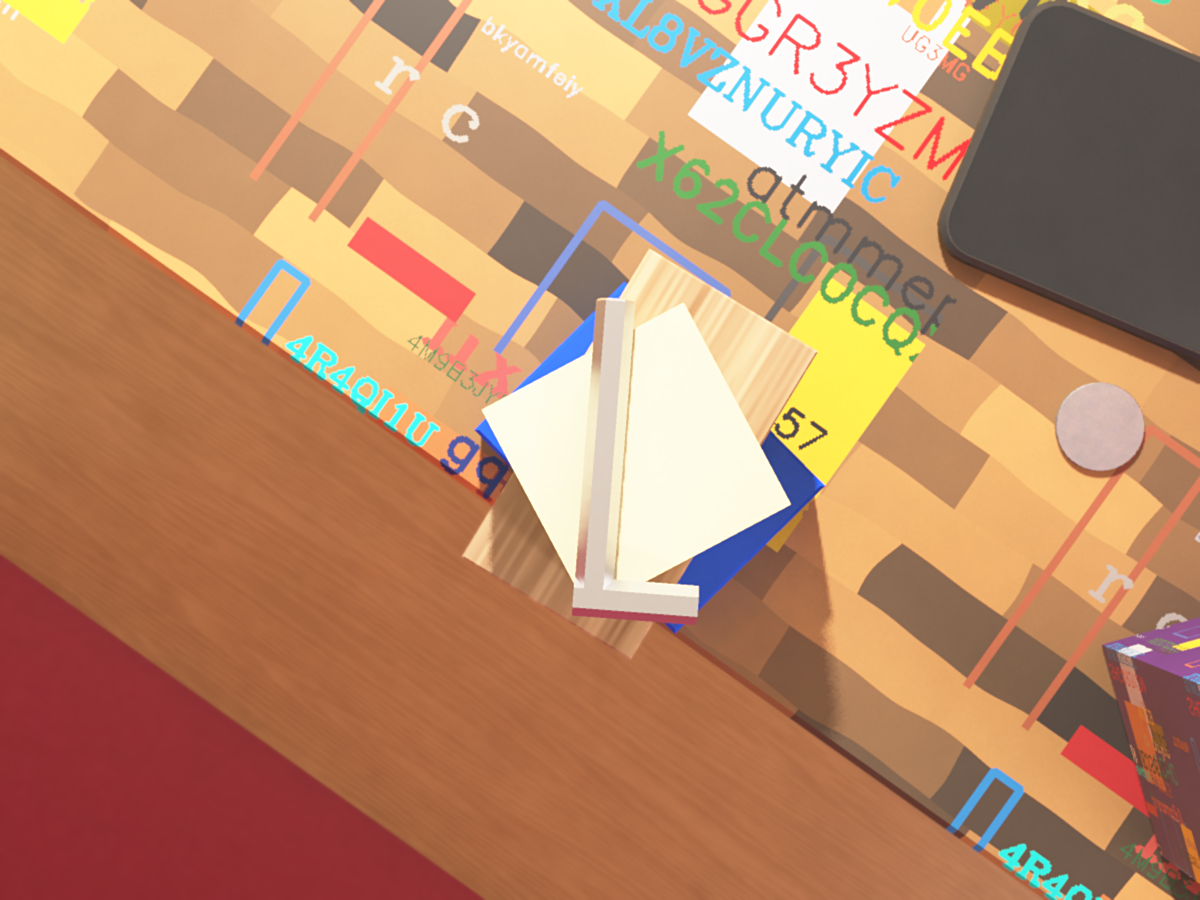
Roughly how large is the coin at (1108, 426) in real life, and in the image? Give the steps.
Actual size ≈ 2.5 cm
Endpoints: (1055, 426), (1144, 426)
Size in the image = 1144 - 1055 = 89 px
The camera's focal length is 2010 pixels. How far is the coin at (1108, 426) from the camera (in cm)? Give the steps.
Distance = focal length * actual size / size in the image = 2010 * 2.5 / 89 = 56.5 cm
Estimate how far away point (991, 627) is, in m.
0.561
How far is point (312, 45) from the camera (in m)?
0.561
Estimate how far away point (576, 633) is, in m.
1.506
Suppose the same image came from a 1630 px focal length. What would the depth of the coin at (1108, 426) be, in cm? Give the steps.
Distance = focal length * actual size / size in the image = 1630 * 2.5 / 89 = 45.8 cm
